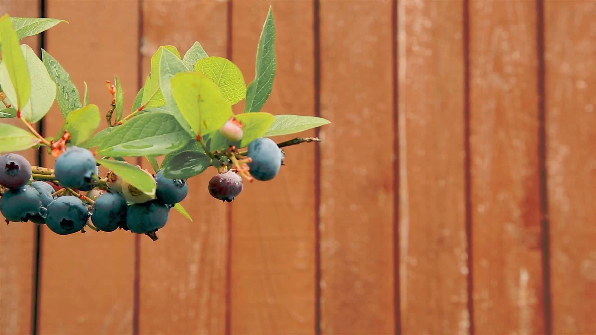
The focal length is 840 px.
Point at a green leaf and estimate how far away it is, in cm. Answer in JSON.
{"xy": [263, 68], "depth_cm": 27.0}
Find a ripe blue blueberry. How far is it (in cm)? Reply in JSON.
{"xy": [147, 216], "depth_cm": 28.9}
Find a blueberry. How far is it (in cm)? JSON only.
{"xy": [264, 158], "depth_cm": 26.6}
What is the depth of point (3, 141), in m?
0.249
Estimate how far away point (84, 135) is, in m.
0.267
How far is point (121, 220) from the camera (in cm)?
29.7
